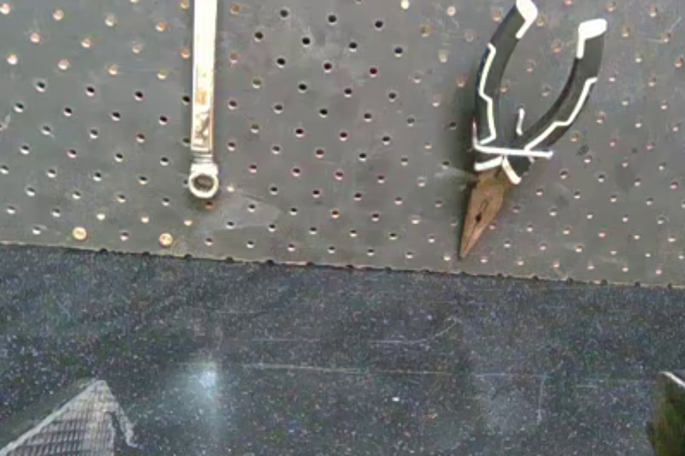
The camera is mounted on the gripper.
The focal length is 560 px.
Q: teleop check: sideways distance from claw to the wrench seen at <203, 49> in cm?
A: Approximately 10.4cm to the left.
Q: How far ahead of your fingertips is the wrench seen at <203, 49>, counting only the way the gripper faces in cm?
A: Around 22.8cm to go.
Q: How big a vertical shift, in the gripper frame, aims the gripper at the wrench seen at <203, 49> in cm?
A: Jog 1.5cm up.
